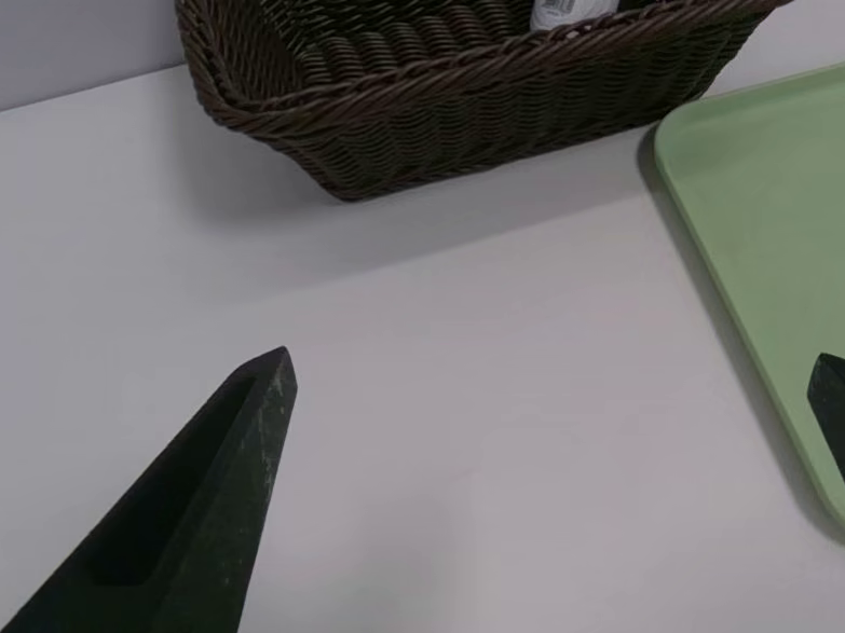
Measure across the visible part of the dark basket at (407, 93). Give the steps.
True size ≈ 25.8 cm
Edges: (200, 100), (689, 100)
Size in pixels = 689 - 200 = 489 px
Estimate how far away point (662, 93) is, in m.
0.380
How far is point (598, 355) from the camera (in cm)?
34.5
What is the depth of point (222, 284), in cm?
38.6
